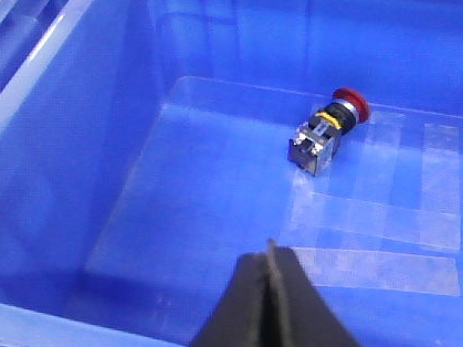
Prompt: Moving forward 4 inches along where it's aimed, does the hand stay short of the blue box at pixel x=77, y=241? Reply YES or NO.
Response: YES.

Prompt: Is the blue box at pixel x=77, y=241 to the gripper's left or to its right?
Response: Left.

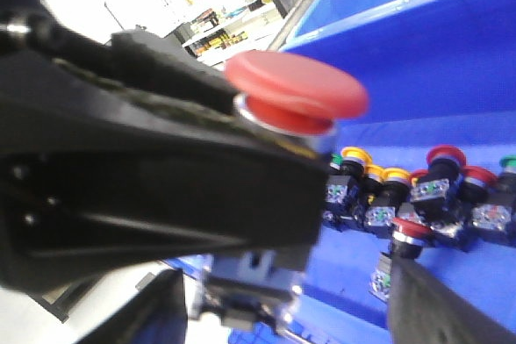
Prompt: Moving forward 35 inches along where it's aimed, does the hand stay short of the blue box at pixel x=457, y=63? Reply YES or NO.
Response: NO.

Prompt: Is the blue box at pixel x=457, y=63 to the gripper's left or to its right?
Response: Right.

